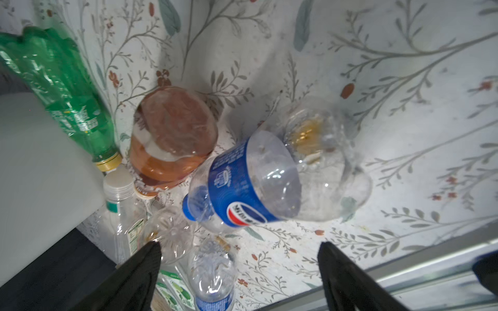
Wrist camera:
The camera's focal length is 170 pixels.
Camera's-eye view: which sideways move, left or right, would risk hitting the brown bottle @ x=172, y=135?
left

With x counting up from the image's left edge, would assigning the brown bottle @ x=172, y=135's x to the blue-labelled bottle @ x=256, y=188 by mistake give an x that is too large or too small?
too small

